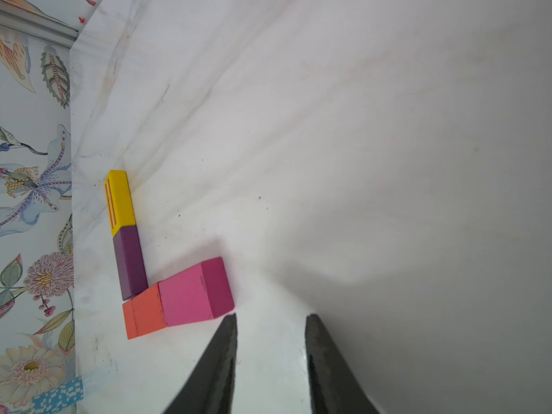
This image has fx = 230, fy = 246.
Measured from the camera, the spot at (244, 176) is 11.9 cm away.
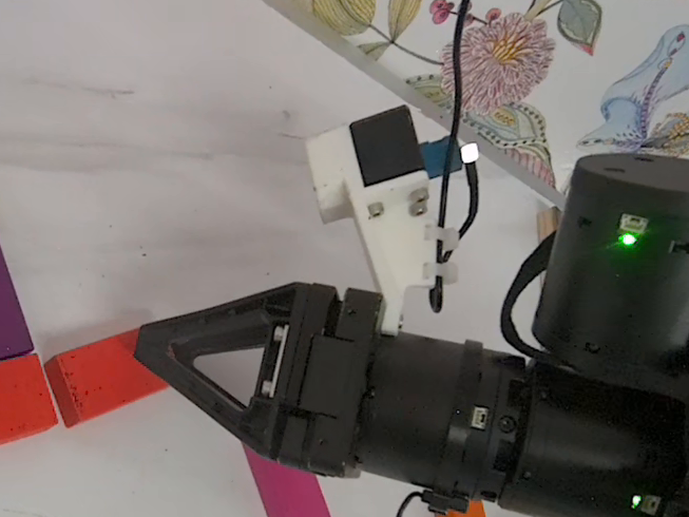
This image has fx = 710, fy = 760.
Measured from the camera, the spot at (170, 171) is 38.9 cm away.
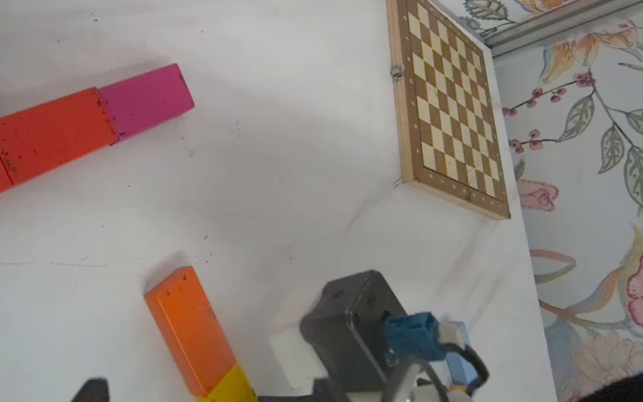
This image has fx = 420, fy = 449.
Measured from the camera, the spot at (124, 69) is 23.3 cm away.
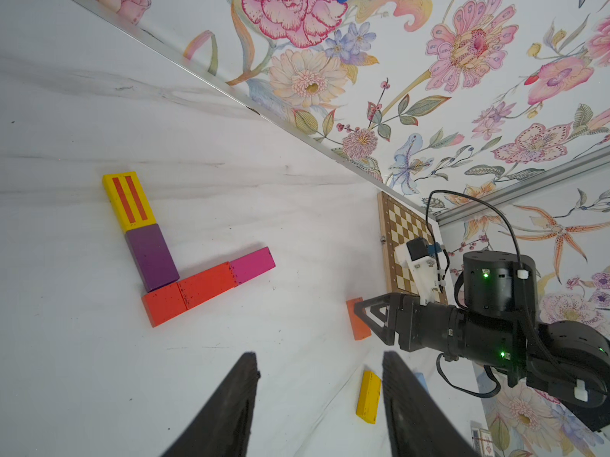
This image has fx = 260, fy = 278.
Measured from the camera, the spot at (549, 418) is 57.3 cm away.
